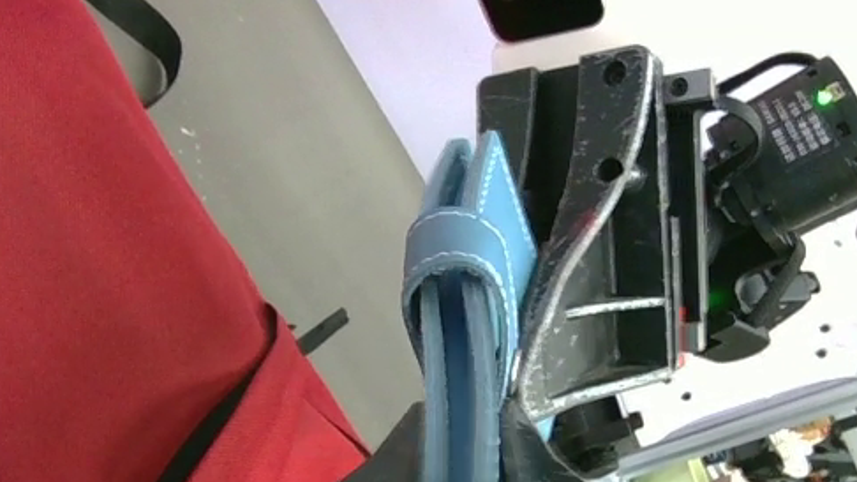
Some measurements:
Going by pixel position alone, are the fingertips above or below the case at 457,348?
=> below
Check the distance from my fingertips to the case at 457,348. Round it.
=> 4 centimetres
